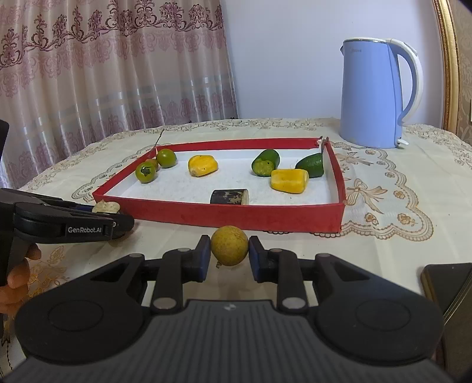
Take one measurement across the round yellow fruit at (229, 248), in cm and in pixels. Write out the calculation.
Real size ≈ 2.7 cm
Edges: (227, 225), (231, 266)
Size in pixels = sqrt((231 - 227)^2 + (266 - 225)^2) = 41 px
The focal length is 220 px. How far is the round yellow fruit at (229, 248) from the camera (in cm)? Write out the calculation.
Distance from the camera = focal length * real size / size in pixels = 220 * 2.7 / 41 = 14.5 cm
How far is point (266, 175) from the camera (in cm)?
31.1
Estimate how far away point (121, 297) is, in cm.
5.5
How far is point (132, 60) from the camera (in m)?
0.945
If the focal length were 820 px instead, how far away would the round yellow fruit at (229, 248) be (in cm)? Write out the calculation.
Distance from the camera = focal length * real size / size in pixels = 820 * 2.7 / 41 = 54.0 cm
